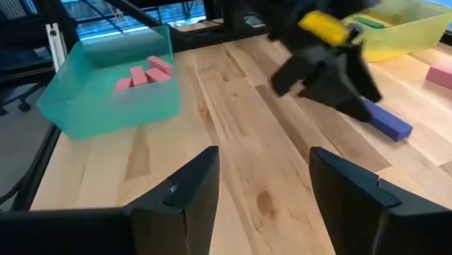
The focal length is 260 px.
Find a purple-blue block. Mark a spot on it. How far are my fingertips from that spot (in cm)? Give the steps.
Where the fingertips would meet: pixel (271, 156), depth ~ 10.9 cm
Purple-blue block: pixel (385, 121), depth ~ 33.0 cm
Forward = object depth - fingertip depth = 33.0 - 10.9 = 22.1 cm
Right of the fingertips ~ 16.8 cm
Down from the fingertips ~ -0.7 cm
Total distance = sqrt(forward**2 + right**2 + down**2) = sqrt(22.1**2 + 16.8**2 + (-0.7)**2) = 27.8 cm
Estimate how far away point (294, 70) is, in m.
0.223
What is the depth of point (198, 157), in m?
0.092
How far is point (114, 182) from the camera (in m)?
0.305
